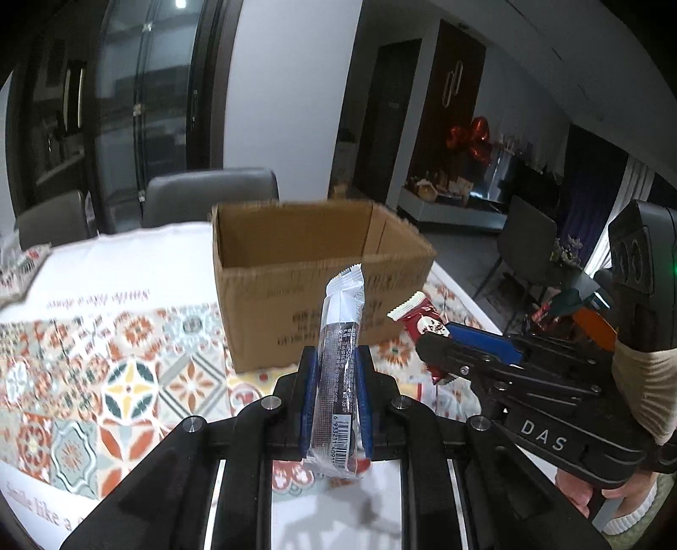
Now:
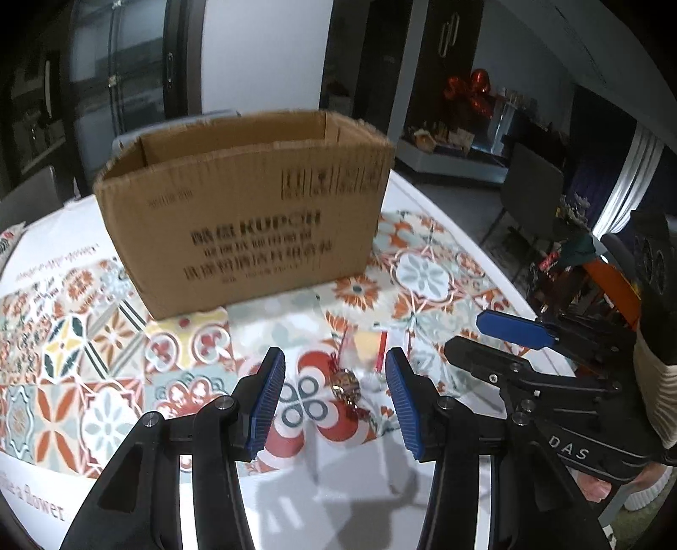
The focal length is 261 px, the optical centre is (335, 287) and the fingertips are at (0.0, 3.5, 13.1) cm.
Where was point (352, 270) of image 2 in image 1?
[391, 336]
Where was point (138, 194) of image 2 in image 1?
[260, 286]
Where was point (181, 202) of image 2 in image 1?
[293, 294]
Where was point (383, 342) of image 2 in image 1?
[419, 391]
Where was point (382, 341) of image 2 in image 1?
[419, 390]
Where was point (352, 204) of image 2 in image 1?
[402, 295]
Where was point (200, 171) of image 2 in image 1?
[313, 274]
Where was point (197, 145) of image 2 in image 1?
[269, 224]
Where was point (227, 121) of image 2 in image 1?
[297, 206]
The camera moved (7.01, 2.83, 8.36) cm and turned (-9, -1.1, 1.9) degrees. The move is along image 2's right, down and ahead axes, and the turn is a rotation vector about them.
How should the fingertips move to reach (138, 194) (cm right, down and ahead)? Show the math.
Match in image 1: (260, 286)
Lens distortion: too large to triangulate
Depth by eye ≈ 12.6 cm
Right of the camera ≈ -12.8 cm
Down from the camera ≈ -6.1 cm
Offset = (right, down, depth) - fingertips = (-12.8, -6.1, 12.6) - (0.0, 3.5, 13.1) = (-12.8, -9.6, -0.5) cm
Would closing now pinch that exact spot? no
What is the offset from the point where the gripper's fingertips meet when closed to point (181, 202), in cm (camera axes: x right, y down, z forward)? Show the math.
Match in image 1: (293, 294)
Lens distortion: too large to triangulate
Depth by eye ≈ 14.7 cm
Right of the camera ≈ -10.4 cm
Down from the camera ≈ -5.7 cm
Offset = (right, down, depth) - fingertips = (-10.4, -5.7, 14.7) - (0.0, 3.5, 13.1) = (-10.4, -9.2, 1.6) cm
Would closing now pinch that exact spot? no
